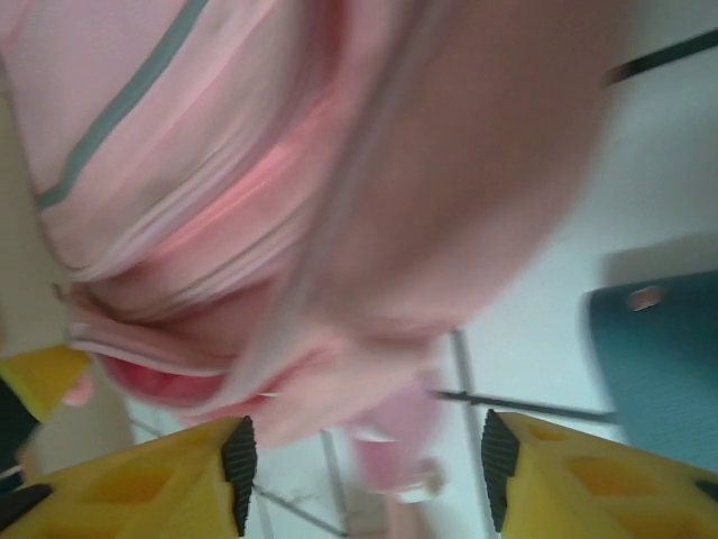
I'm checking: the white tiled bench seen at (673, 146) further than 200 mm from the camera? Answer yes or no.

No.

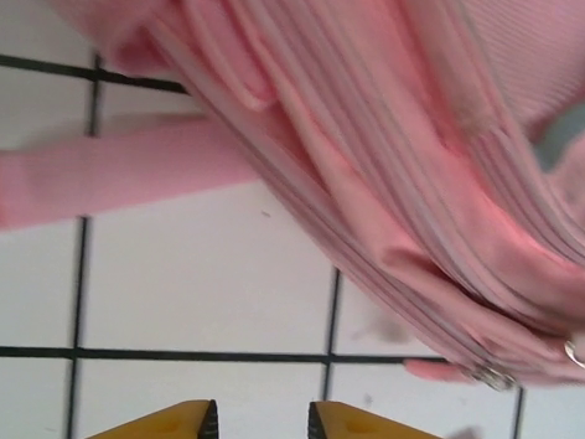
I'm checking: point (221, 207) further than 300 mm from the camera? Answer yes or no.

No.

